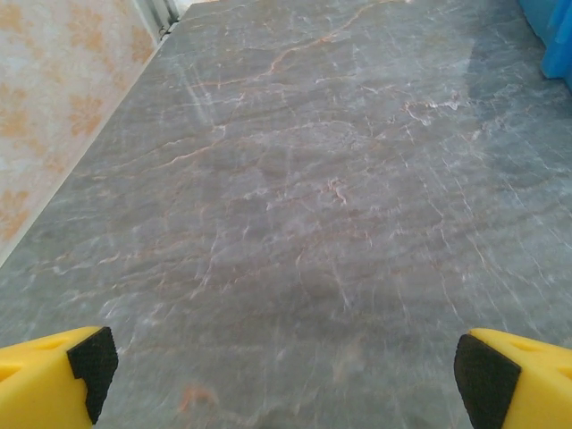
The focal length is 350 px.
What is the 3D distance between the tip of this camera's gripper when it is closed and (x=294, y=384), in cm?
8.4

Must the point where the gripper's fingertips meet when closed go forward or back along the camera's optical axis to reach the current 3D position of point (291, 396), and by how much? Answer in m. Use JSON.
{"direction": "forward", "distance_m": 0.068}

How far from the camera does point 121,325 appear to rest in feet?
0.657

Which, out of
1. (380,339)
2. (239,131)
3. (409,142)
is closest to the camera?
(380,339)

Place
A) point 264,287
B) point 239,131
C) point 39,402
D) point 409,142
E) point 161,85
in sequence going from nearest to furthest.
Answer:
point 39,402, point 264,287, point 409,142, point 239,131, point 161,85

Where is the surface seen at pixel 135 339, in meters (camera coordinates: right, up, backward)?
(-0.081, -0.069, -0.194)

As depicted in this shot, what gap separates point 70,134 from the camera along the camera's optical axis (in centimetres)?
38.1

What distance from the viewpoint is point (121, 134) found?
31.2 centimetres

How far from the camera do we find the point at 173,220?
0.786 ft

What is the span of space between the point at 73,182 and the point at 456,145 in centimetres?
29.1

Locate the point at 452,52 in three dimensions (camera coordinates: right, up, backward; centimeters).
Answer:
(14.0, 13.3, -28.5)

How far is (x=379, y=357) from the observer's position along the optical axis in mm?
163

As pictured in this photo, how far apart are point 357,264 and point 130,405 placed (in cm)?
13.6

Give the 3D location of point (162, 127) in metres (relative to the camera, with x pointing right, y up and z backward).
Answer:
(-0.104, 0.077, -0.306)

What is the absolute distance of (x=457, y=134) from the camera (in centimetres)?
23.3

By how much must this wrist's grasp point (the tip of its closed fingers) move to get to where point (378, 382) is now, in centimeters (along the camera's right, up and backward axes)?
(4.2, -4.1, -6.4)

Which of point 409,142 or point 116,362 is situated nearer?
point 116,362

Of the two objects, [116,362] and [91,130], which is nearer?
[116,362]

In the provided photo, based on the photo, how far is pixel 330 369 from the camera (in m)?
0.165

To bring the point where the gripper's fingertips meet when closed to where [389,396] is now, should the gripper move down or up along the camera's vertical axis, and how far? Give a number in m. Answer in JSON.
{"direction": "down", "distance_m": 0.045}

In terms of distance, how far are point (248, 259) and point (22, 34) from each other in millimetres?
319

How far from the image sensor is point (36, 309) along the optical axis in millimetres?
219

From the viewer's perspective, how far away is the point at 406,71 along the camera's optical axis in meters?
0.282

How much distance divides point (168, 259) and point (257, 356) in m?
0.086

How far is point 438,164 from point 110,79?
15.46 inches

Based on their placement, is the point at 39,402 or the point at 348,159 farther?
the point at 348,159

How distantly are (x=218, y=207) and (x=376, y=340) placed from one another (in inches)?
5.13
